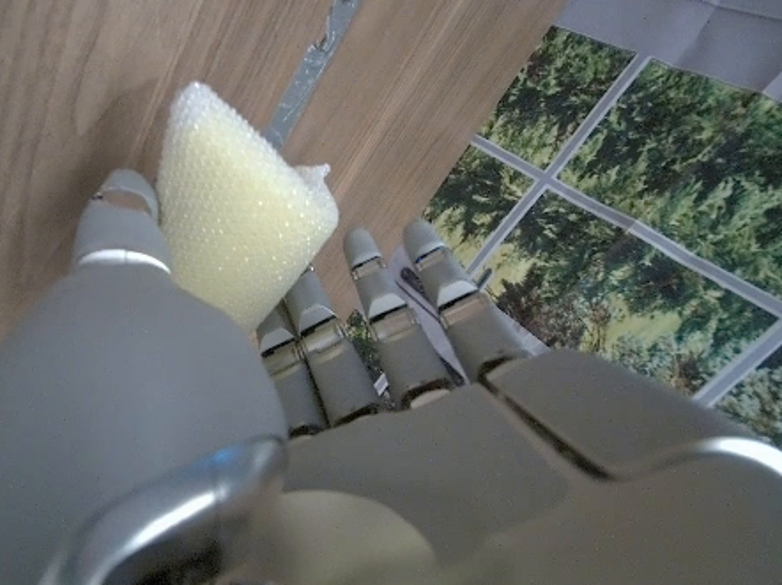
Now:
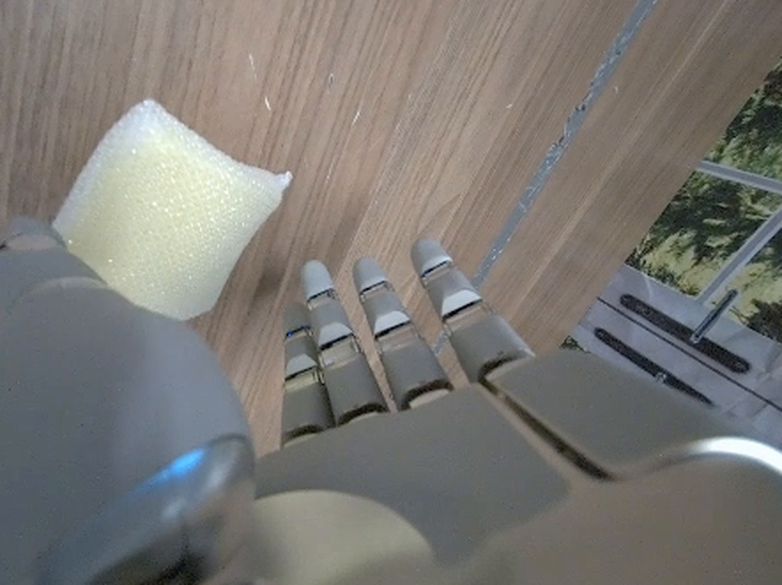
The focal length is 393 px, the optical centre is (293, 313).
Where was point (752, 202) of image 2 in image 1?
[510, 182]
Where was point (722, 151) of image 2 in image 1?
[492, 127]
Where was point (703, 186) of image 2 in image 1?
[475, 161]
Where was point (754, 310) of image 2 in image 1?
[502, 289]
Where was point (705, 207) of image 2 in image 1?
[474, 183]
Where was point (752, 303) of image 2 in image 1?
[501, 282]
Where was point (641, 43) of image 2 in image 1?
out of view
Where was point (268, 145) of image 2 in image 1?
out of view
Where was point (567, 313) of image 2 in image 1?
[351, 286]
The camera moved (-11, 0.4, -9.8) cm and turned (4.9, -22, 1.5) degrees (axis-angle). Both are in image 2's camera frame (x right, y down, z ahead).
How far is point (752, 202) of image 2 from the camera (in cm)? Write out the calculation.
In image 1: (510, 182)
Lens distortion: small, but non-square pixels can throw off triangulation
Depth ≈ 39.2 cm
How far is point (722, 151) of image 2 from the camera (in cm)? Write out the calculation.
In image 1: (492, 127)
Lens distortion: small, but non-square pixels can throw off triangulation
Depth ≈ 41.4 cm
